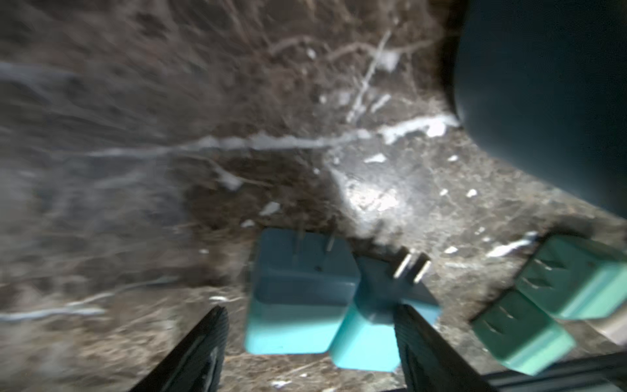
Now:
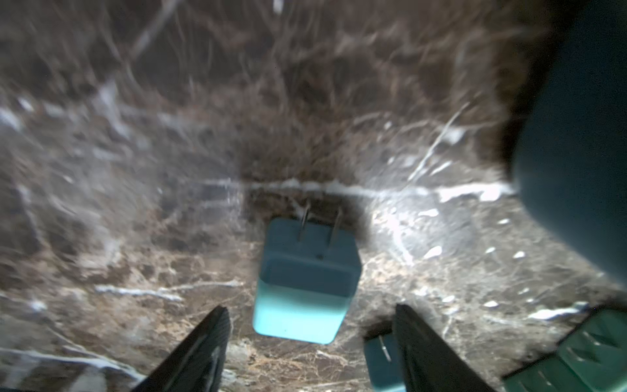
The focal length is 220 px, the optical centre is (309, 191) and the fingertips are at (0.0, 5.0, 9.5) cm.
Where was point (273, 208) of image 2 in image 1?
[192, 178]
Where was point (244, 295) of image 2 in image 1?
[183, 291]
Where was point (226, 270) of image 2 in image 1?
[150, 265]
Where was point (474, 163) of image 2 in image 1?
[414, 93]
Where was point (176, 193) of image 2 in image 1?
[52, 175]
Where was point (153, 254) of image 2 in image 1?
[46, 261]
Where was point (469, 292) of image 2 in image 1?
[429, 241]
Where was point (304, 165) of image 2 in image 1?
[218, 116]
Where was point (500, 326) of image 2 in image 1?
[462, 270]
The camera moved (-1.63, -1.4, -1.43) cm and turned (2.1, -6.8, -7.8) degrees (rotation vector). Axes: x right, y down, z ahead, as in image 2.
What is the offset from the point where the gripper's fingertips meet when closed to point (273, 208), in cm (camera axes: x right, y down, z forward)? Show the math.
In image 1: (192, 178)
Lens distortion: small
With the camera's turn undone = (192, 178) rotated by (-2.1, 6.8, 7.8) degrees = (226, 173)
Shift in x = 226 - 273 = -47 px
Pixels from centre = 226 - 309 = -83 px
Depth = (focal length * move right - pixels from centre * move ahead) / shift = (220 * (-1.63) - (-83) * (-1.43)) / (-47) = (-358.6 - 118.69) / (-47) = -477.29 / (-47) = 10.2 cm
Right of the camera = (x - centre x) * depth / focal length = (273 - 309) * 10.2 / 220 = -1.7 cm
Down from the camera = (y - centre y) * depth / focal length = (208 - 191) * 10.2 / 220 = 0.8 cm
Offset = (right, down, depth) - fingertips = (-1.7, 0.8, 10.2) - (0.0, 5.0, 9.5) = (-1.7, -4.2, 0.7) cm
Between the fingers? no
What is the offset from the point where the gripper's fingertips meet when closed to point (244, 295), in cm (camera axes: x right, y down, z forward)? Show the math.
In image 1: (183, 291)
Lens distortion: small
With the camera's turn undone = (183, 291) rotated by (-2.1, 6.8, 7.8) degrees = (202, 279)
Shift in x = 202 - 244 = -42 px
Pixels from centre = 202 - 309 = -107 px
Depth = (focal length * move right - pixels from centre * move ahead) / shift = (220 * (-1.63) - (-107) * (-1.43)) / (-42) = (-358.6 - 153.01) / (-42) = -511.61 / (-42) = 12.2 cm
Right of the camera ~ -3.6 cm
Down from the camera ~ 5.4 cm
Offset = (right, down, depth) - fingertips = (-3.6, 5.4, 12.2) - (0.0, 5.0, 9.5) = (-3.6, 0.4, 2.7) cm
Between the fingers? no
